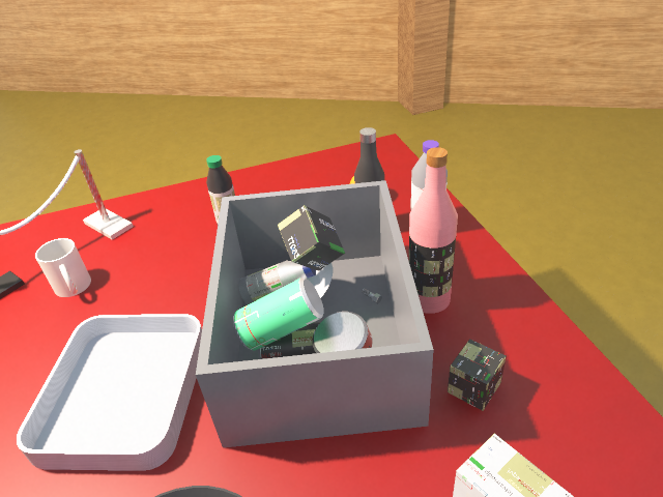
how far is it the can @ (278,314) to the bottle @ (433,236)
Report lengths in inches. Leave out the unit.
10.7

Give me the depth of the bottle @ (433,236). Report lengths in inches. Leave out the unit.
33.6

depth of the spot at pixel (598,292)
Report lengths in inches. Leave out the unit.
87.2

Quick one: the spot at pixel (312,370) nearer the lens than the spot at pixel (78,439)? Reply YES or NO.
YES

